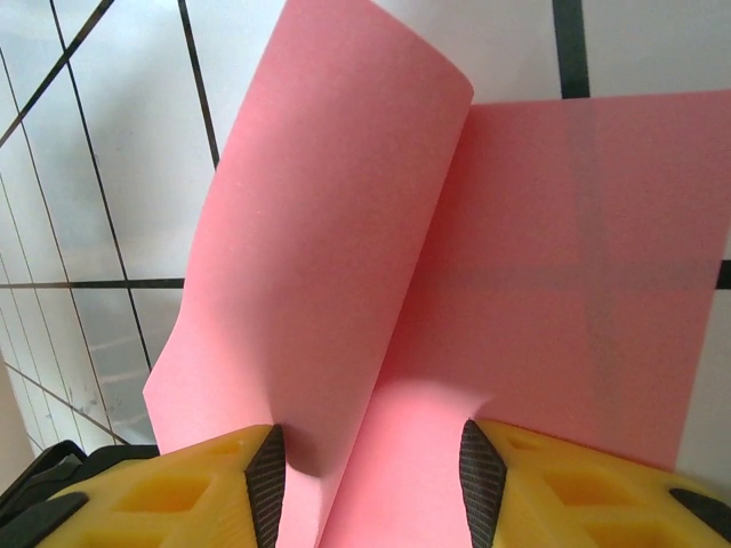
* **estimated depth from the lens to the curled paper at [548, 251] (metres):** 0.073
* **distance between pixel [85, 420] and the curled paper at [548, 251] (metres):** 0.375
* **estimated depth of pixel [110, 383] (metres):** 0.265
